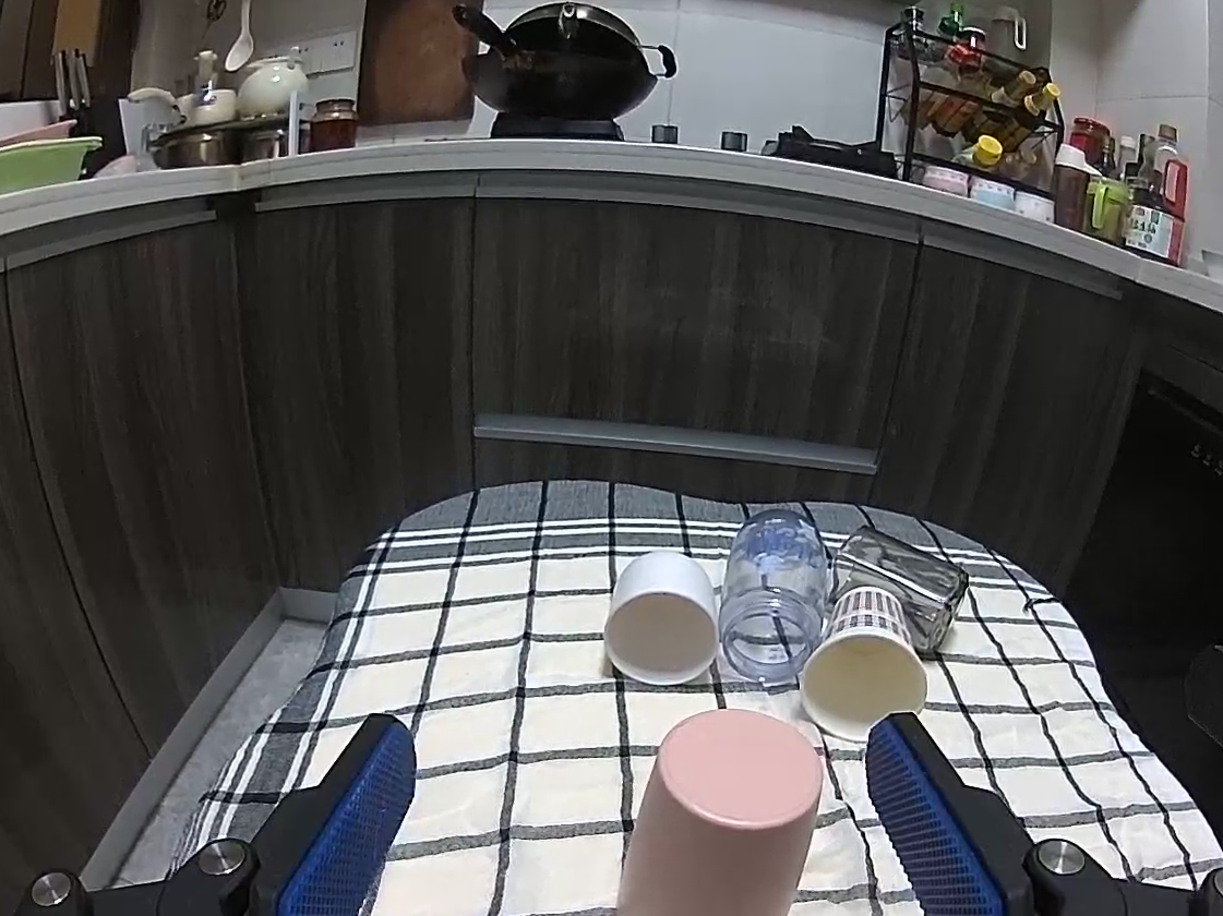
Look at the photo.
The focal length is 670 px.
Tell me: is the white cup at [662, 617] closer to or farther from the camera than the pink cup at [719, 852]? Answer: Farther.
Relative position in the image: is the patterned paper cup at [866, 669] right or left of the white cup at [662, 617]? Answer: Right.
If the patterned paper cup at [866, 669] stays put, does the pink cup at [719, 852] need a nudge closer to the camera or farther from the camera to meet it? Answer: Farther.
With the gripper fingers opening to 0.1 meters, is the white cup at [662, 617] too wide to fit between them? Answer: No.
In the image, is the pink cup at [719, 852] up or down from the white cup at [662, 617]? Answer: Down.
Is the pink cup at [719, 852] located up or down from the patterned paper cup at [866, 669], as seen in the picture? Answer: Down.
